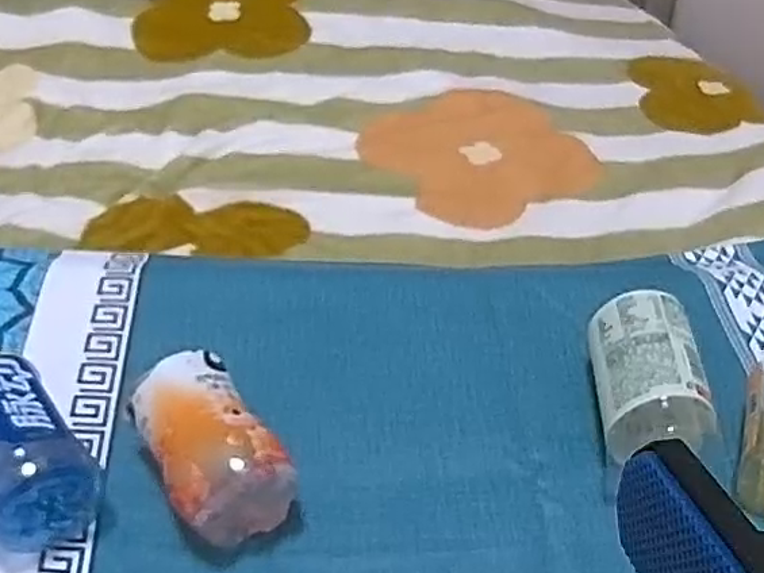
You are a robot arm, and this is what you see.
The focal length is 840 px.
Someone behind the camera has a finger on the blue cup @ (14, 450). Should I tell them to slide it left or right to reach the orange cup @ (214, 461)?
Answer: right
Which vertical rule-of-thirds line is the blue cup @ (14, 450) nearer to: right or left?
Answer: left
Pulling the orange cup @ (214, 461) toward the side edge of the photo it's closest to: left or right?
Answer: left
